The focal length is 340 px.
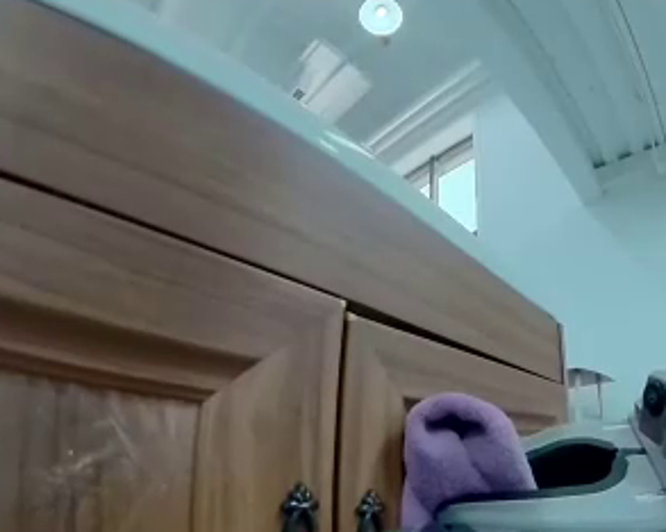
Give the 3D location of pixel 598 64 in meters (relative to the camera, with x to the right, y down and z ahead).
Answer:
(1.627, -1.504, 1.810)

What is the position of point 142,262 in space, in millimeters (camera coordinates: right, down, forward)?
(-64, -3, 118)

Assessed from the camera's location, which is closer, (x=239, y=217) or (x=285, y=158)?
(x=239, y=217)

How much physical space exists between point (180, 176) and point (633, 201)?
10.693ft

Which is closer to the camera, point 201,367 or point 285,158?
point 201,367

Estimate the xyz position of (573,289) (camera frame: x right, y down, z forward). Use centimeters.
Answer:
(193.2, 11.0, 235.0)

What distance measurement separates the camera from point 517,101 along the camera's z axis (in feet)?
6.581

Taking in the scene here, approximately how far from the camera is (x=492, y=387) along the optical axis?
0.688 ft

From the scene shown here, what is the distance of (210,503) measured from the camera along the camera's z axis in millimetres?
101

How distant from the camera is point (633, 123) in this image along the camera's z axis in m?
2.044

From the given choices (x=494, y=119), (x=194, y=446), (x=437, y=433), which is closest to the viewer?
(x=194, y=446)

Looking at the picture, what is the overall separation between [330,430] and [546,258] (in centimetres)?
314.4

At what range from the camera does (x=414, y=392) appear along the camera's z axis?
167 millimetres

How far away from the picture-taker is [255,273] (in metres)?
0.141

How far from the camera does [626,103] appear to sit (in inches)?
76.44

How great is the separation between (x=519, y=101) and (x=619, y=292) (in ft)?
5.262

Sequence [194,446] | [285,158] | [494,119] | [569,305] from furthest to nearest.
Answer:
[494,119]
[569,305]
[285,158]
[194,446]

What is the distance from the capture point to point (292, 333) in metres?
0.141

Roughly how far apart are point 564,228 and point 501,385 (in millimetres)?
3093

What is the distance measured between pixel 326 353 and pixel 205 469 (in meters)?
0.065

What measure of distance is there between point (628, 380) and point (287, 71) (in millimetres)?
5172

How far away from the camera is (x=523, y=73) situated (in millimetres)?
1835

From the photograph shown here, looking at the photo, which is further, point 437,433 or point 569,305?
point 569,305
